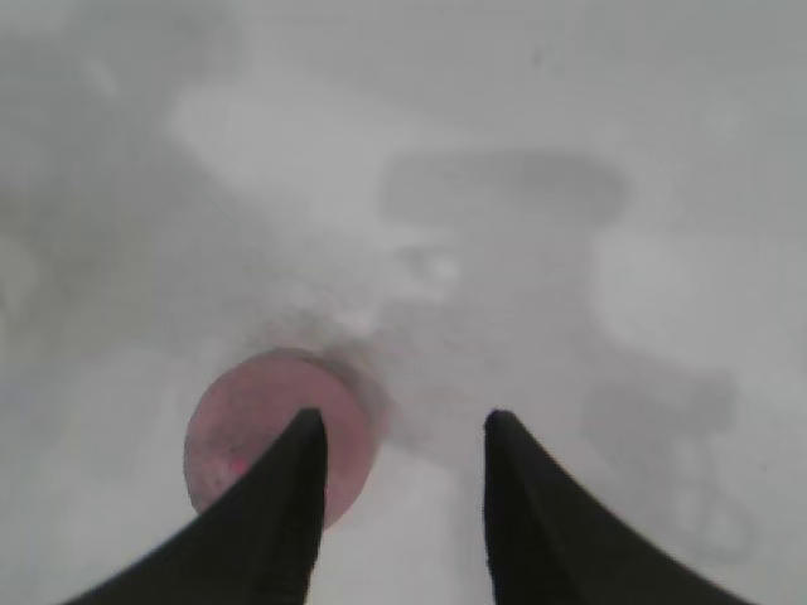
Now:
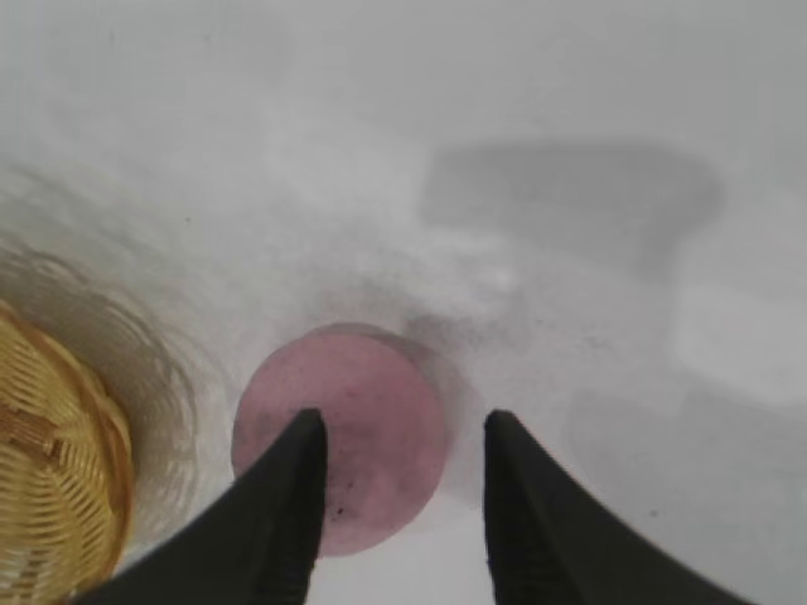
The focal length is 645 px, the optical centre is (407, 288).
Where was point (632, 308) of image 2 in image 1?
[526, 331]
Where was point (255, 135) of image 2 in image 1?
[197, 177]
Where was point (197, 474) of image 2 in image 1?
[142, 485]
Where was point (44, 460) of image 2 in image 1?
out of view
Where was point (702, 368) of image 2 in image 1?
[582, 381]
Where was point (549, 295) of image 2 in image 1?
[457, 320]
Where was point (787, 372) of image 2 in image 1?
[648, 383]
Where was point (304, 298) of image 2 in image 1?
[243, 323]
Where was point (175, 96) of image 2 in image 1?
[121, 139]
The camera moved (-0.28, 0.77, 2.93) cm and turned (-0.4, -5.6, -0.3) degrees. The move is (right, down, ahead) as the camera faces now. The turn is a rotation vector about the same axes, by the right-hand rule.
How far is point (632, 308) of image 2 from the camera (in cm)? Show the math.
Same point in image 1: (526, 331)
Lens distortion: small
With the camera's turn undone = (526, 331) rotated by (0.4, 5.6, 0.3) degrees = (592, 328)
Shift in x = 592 - 632 = -40 px
Pixels from centre = 592 - 407 = 185 px
Depth = (focal length * move right - pixels from centre * move ahead) / shift = (645 * (-0.28) - 185 * 2.93) / (-40) = (-180.6 - 542.05) / (-40) = -722.65 / (-40) = 18.1 cm
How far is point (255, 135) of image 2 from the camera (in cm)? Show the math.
Same point in image 1: (197, 177)
Lens distortion: small
With the camera's turn undone = (197, 177) rotated by (0.4, 5.6, 0.3) degrees = (265, 174)
Shift in y = 174 - 135 = 39 px
Pixels from centre = 174 - 288 = -114 px
Depth = (focal length * move down - pixels from centre * move ahead) / shift = (645 * 0.77 - (-114) * 2.93) / 39 = (496.65 - (-334.02)) / 39 = 830.67 / 39 = 21.3 cm
